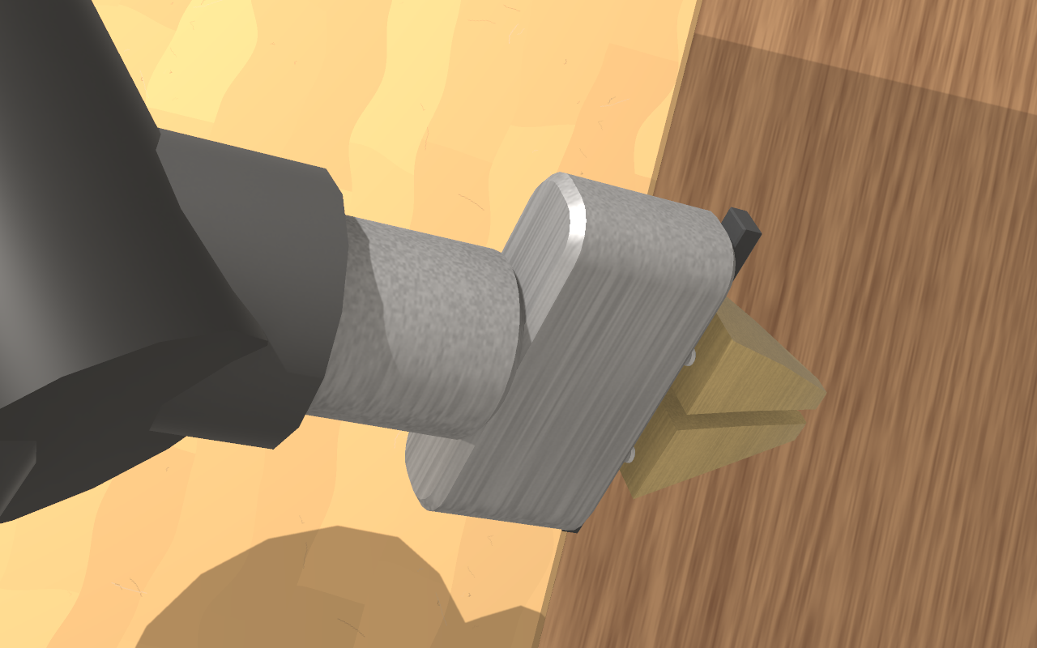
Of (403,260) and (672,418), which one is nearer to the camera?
(403,260)

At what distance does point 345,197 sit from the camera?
1.831ft

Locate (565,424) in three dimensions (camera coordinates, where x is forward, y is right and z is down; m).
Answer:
(0.406, 0.012, 0.025)

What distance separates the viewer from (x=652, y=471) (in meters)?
0.425

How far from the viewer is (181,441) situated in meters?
0.538

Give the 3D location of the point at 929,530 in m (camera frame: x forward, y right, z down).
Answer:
(1.407, 0.361, 0.182)

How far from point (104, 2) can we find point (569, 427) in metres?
0.273

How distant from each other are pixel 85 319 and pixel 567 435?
0.479 ft

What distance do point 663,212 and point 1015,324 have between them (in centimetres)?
113.8

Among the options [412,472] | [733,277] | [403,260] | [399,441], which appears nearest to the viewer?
[403,260]

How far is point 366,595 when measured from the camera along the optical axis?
526 mm

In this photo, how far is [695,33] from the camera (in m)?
1.518

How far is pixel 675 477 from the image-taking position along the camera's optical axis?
0.433 meters

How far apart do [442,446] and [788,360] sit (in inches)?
3.87

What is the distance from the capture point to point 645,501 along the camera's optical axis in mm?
1415

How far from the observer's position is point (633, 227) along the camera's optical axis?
1.248 feet

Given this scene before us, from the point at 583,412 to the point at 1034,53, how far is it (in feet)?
4.050

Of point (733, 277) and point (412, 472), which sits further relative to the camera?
point (412, 472)

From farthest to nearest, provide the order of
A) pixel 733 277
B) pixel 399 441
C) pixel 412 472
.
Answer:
pixel 399 441
pixel 412 472
pixel 733 277

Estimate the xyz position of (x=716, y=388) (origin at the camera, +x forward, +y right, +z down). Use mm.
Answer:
(413, 51, 17)

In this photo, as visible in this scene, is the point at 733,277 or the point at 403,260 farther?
the point at 733,277

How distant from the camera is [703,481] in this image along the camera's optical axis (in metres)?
1.418

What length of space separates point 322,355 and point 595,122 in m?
0.239
